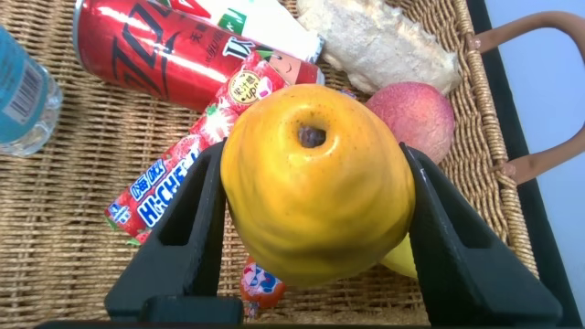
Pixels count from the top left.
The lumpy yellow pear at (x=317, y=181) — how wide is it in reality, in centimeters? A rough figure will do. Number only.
6
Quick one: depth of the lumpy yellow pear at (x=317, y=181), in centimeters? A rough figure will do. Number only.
7
